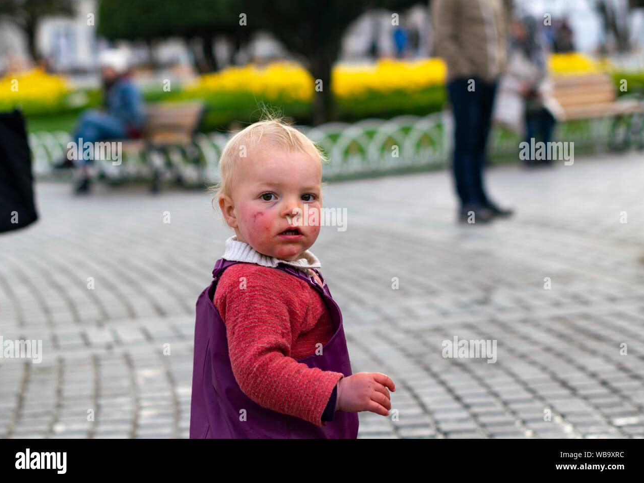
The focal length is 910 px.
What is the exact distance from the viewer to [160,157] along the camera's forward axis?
13.2 metres

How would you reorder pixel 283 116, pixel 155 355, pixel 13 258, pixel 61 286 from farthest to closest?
pixel 13 258 → pixel 61 286 → pixel 155 355 → pixel 283 116

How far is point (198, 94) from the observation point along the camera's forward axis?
19.2 metres

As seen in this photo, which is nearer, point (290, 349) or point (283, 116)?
point (290, 349)

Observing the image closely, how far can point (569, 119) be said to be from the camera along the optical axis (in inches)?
559

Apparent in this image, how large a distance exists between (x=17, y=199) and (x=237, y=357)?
2.87m

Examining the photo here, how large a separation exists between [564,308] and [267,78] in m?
13.7

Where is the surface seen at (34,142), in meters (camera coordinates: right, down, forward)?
(-5.09, -1.75, 16.03)

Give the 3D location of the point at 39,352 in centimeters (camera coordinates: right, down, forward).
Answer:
(-155, 61, 496)

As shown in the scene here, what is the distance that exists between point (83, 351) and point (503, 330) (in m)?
2.33

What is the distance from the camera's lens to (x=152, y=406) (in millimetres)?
4029

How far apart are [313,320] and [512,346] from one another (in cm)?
300

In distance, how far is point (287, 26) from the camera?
14.8 m

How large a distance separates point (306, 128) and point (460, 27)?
6.84 metres

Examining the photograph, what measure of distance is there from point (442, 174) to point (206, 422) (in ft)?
36.9

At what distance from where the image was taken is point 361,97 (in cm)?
1758

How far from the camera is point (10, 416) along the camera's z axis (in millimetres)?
3954

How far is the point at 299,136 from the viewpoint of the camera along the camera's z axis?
1979 mm

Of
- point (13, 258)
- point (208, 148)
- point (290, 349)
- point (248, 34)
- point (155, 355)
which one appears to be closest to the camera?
point (290, 349)

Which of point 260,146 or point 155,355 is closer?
point 260,146

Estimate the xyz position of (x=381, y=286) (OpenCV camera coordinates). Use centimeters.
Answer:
(41, 31, 625)

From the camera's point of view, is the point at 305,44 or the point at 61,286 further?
the point at 305,44

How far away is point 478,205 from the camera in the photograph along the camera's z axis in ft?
28.3
